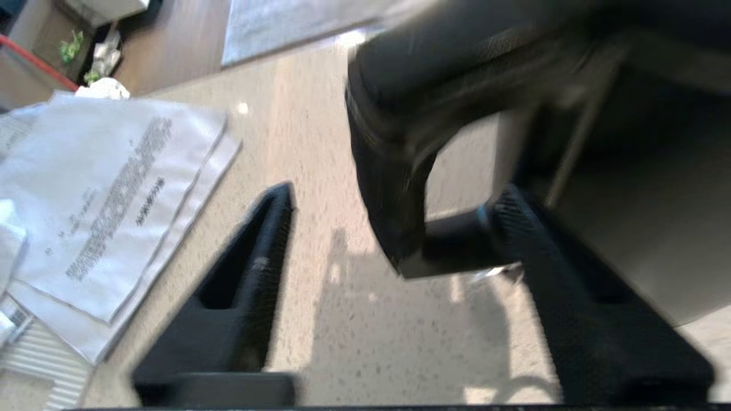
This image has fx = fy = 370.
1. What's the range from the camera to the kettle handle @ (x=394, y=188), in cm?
Around 10.7 centimetres.
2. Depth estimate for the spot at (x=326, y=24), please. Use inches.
Roughly 69.9 inches.
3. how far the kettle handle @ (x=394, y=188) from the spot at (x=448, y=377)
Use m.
Around 0.163 metres.
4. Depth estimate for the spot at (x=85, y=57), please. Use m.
Its depth is about 2.175 metres.
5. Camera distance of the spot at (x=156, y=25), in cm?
It's about 227.4 centimetres away.
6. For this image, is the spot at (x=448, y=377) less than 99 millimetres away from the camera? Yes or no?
No
